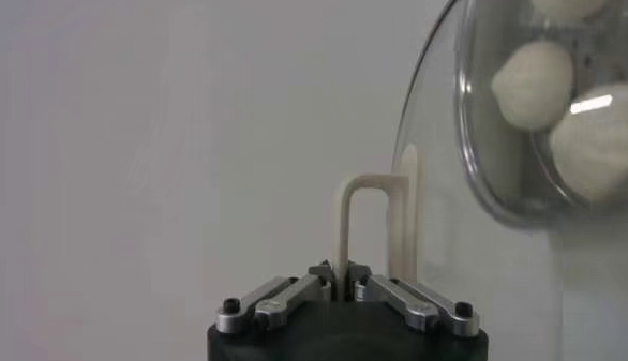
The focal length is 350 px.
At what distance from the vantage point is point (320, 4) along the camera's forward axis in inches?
21.73

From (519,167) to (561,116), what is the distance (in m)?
0.05

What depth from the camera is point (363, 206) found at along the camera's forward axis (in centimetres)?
52.9

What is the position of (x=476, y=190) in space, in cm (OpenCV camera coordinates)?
(13.6, 0.8, 29.0)

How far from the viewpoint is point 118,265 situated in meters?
0.55

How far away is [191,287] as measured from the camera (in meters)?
0.54

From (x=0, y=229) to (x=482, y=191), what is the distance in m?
0.69

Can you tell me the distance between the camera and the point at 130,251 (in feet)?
1.79

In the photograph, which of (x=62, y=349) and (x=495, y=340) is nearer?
(x=495, y=340)

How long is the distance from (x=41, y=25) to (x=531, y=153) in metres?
0.72

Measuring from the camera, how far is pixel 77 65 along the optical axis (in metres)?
0.57

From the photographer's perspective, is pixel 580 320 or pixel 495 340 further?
pixel 495 340

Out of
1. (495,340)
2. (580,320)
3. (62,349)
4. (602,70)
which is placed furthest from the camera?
(62,349)

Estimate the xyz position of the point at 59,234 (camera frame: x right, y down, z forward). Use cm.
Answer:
(-39.7, 8.4, 55.7)

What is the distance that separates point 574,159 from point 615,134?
1.01 inches

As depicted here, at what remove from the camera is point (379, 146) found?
0.53 meters

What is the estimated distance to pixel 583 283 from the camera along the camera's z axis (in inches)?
17.65

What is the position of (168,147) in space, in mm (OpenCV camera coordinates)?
(-225, -51, 552)

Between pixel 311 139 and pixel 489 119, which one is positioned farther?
pixel 311 139

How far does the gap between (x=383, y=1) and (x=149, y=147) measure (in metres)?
0.43

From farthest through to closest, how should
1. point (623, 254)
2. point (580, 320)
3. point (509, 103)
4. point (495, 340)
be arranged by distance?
point (495, 340) → point (580, 320) → point (623, 254) → point (509, 103)

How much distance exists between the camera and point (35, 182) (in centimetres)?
56.4

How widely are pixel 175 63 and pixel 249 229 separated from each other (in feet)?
0.94
